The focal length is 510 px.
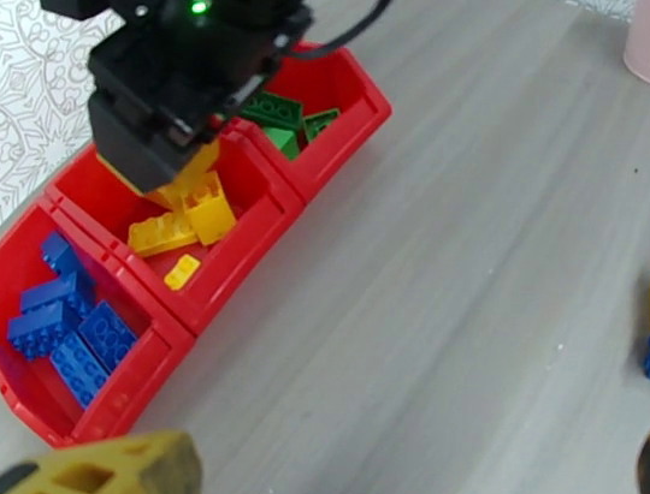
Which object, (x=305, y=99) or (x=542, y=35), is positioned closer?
(x=305, y=99)

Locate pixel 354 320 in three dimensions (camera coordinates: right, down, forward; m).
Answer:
(0.019, 0.048, 0.328)

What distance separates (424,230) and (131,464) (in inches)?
12.15

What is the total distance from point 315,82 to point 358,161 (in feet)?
0.274

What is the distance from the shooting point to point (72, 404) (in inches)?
12.71

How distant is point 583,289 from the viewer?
305 millimetres

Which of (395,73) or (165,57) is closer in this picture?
(165,57)

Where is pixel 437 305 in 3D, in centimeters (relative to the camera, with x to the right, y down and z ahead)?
(7.3, 3.8, 32.2)

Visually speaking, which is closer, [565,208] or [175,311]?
[175,311]

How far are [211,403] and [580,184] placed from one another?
0.318 m

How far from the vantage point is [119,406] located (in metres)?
0.282

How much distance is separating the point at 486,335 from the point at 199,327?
0.182 m

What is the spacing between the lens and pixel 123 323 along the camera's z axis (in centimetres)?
33.3

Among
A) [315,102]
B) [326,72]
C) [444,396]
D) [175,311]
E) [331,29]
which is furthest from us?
[331,29]

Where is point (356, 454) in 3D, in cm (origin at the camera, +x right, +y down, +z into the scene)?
(1.5, 12.0, 27.3)

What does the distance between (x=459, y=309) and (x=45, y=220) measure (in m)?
0.327

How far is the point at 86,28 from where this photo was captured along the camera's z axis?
488 mm

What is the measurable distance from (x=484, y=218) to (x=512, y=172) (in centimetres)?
5.5

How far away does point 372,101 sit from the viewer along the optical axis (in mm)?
398

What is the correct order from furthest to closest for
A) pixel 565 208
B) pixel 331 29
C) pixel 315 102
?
pixel 331 29 > pixel 315 102 > pixel 565 208

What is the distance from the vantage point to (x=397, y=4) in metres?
0.593

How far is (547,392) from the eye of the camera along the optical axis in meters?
0.270

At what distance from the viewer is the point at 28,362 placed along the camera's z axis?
34.6 centimetres
